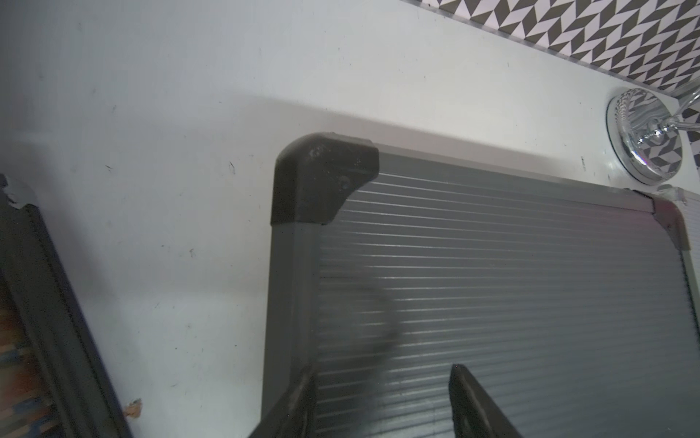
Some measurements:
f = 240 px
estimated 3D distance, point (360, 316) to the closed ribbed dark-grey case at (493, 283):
7.8 cm.
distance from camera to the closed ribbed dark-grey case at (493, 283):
13.6 cm.
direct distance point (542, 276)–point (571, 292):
2.5 cm.
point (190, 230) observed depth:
17.6 cm.
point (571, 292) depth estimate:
15.3 cm.
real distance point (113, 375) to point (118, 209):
9.9 cm.
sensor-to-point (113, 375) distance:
15.0 cm.
